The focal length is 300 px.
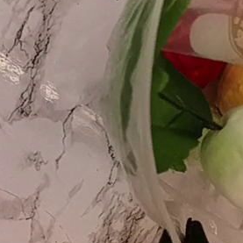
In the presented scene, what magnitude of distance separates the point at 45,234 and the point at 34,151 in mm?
78

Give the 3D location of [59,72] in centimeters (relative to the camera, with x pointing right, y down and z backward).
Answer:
(-5.0, -3.8, -23.7)

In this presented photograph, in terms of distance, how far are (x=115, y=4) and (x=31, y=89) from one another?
9.7 cm

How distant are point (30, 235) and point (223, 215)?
0.562ft

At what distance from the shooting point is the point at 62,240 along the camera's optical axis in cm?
26.2

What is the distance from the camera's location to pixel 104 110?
0.252m

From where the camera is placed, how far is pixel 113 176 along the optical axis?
10.42 inches

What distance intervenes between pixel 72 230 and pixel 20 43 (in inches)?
6.49

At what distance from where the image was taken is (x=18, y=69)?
0.227 metres

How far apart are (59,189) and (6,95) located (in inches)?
3.51

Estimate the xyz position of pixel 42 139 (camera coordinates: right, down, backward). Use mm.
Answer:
(-64, 16, -242)

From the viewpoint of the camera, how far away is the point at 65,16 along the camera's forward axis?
230mm

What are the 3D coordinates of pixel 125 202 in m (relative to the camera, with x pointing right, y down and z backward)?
(0.003, 0.074, -0.272)

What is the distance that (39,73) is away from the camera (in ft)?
0.762

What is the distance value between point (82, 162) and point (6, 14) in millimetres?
135

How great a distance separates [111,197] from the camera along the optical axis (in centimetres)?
26.7

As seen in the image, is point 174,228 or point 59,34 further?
point 59,34

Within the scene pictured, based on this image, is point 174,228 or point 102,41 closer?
point 174,228

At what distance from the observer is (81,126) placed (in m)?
0.249

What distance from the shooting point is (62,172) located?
251mm
